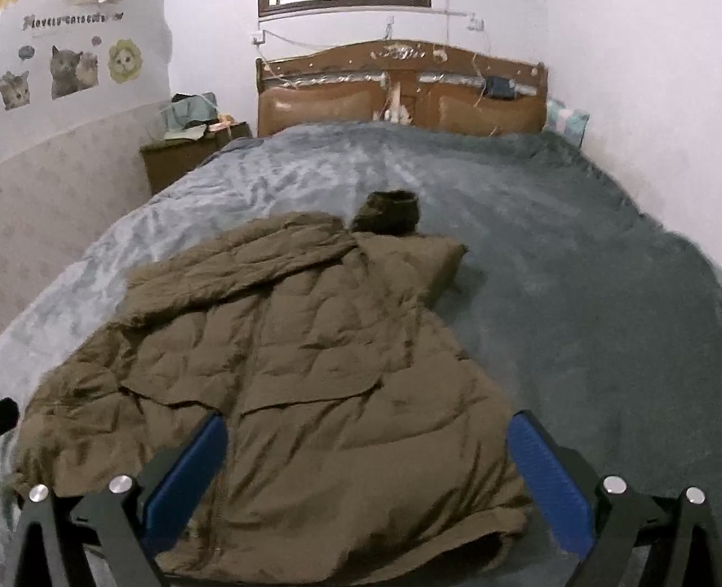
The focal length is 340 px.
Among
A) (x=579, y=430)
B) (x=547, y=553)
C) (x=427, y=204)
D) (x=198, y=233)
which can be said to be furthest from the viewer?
(x=427, y=204)

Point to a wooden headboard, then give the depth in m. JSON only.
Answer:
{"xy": [399, 89], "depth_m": 1.753}

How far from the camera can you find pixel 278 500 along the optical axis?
0.766ft

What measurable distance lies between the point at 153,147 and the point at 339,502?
2323mm

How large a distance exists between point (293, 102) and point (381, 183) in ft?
3.987

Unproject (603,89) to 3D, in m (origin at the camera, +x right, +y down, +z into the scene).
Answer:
(1.103, -0.972, 1.063)

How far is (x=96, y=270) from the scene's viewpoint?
64.1cm

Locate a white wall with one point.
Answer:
(697,144)

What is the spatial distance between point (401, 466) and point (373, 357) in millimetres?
182

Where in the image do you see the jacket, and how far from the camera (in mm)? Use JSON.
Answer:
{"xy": [311, 381], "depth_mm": 358}

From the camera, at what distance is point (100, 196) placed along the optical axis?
4.893 feet

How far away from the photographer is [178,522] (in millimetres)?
69

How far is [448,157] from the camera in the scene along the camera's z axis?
1.350 metres

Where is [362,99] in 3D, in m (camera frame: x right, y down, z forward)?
(0.007, -1.134, 1.765)

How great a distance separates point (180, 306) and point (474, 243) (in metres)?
0.595

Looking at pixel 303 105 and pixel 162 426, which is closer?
pixel 162 426

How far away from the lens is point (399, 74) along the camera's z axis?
1.721 metres

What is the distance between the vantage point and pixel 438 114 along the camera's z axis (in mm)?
1758

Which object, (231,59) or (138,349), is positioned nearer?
(138,349)

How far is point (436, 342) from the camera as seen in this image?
0.398 metres
